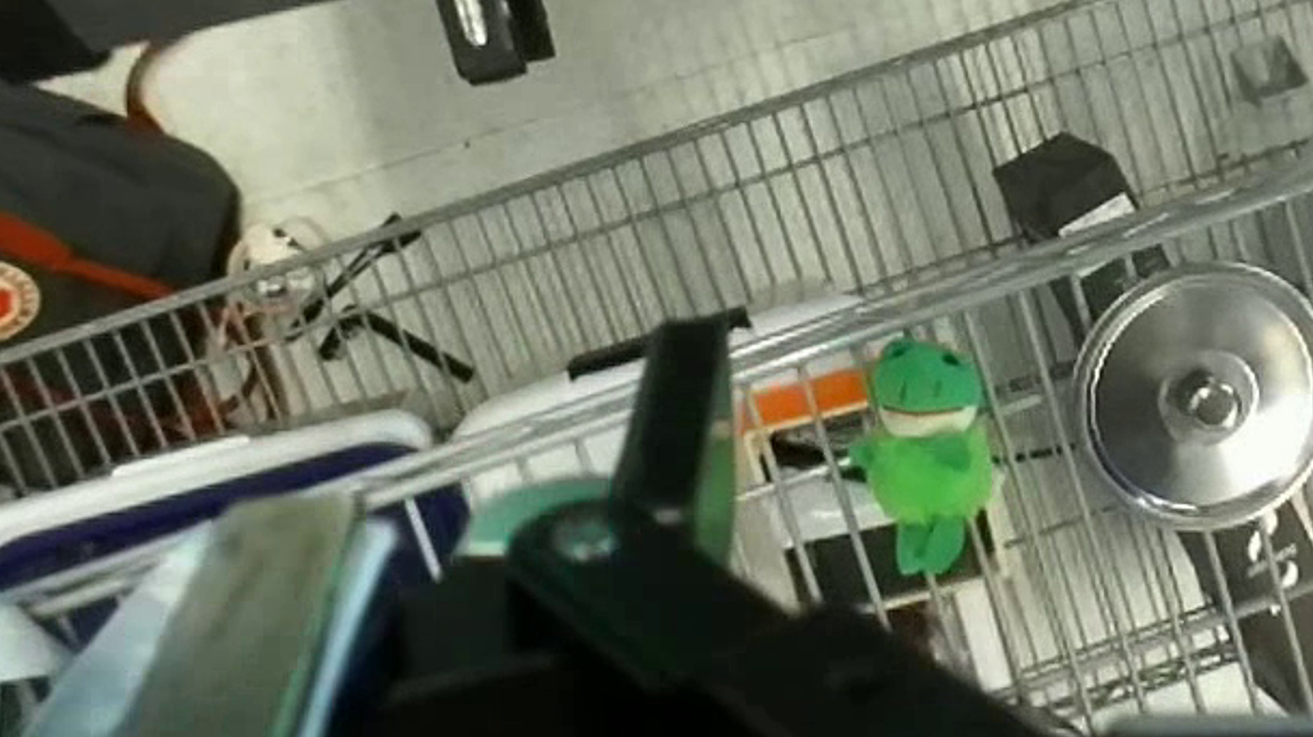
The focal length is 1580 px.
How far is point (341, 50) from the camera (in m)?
1.214
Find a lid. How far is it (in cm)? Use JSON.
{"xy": [1204, 369], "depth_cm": 57.7}
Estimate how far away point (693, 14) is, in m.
1.251
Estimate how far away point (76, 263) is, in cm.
111.1
